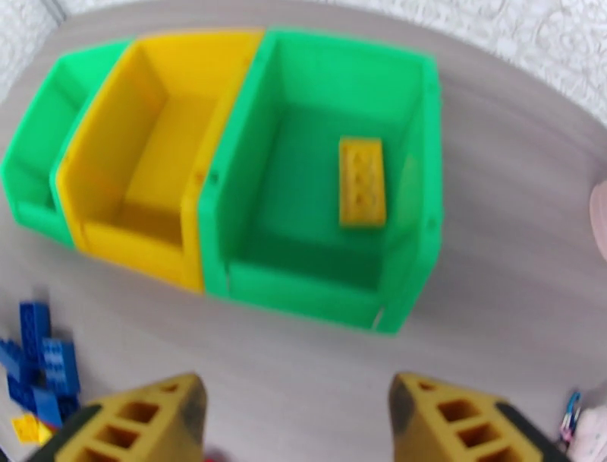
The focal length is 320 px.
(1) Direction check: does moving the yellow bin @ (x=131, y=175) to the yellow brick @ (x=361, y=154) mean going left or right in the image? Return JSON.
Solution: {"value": "right"}
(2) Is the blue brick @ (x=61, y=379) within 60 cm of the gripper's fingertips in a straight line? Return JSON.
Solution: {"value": true}
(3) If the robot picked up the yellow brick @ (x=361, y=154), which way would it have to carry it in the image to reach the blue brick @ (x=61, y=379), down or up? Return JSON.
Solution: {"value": "down"}
